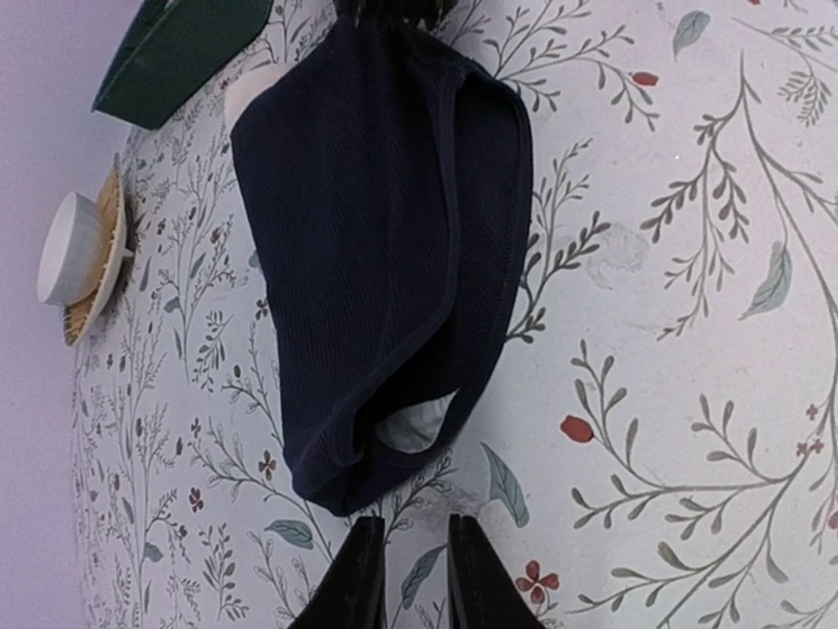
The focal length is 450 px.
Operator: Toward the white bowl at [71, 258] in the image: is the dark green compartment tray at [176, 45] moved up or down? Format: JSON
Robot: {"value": "down"}
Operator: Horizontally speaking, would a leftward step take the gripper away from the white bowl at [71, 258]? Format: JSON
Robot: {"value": false}
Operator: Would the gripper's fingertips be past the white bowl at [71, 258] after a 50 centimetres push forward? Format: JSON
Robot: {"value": true}
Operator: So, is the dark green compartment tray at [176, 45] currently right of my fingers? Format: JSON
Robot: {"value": false}
